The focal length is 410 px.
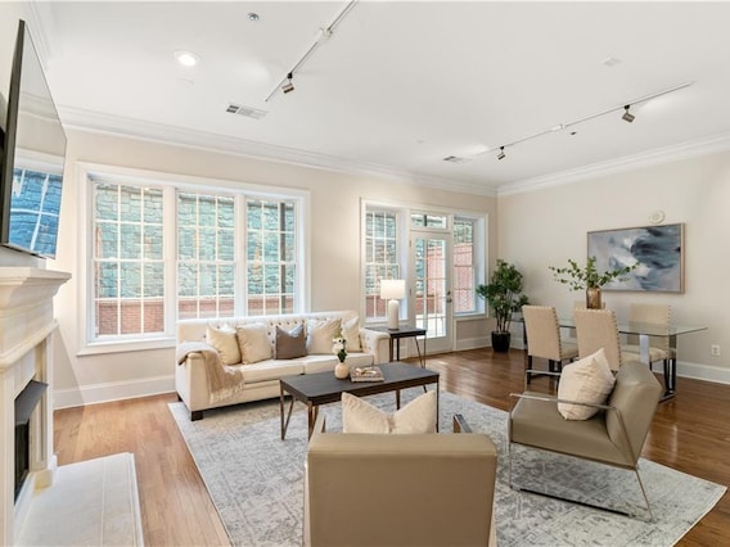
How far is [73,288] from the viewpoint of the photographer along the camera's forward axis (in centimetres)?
402

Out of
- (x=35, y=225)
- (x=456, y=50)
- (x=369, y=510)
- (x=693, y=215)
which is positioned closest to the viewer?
(x=369, y=510)

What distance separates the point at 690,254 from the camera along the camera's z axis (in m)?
5.02

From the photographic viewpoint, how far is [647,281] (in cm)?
535

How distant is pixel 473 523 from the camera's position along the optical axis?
1.36 m

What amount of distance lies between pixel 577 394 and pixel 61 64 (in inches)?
169

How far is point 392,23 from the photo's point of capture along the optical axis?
2.62 meters

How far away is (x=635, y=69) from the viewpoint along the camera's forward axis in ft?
10.4

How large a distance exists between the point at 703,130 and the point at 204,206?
225 inches

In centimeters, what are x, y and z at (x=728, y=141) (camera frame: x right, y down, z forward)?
(416, -151, 466)

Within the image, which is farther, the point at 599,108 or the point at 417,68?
the point at 599,108

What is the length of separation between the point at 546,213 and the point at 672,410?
11.7ft

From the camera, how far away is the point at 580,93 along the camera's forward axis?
3585mm

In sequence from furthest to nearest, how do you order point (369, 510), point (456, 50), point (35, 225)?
point (456, 50) > point (35, 225) > point (369, 510)

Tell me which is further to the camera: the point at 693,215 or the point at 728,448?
the point at 693,215

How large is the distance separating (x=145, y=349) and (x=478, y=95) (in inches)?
166

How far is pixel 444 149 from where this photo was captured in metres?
5.24

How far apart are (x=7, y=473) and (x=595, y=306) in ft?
16.7

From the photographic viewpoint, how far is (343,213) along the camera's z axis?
5735mm

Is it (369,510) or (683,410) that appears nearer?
(369,510)

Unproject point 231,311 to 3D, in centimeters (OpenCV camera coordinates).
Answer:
(-163, 46, 506)

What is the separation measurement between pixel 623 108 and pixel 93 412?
5.77 m

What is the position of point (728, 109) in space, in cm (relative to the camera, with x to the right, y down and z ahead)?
(353, -159, 395)
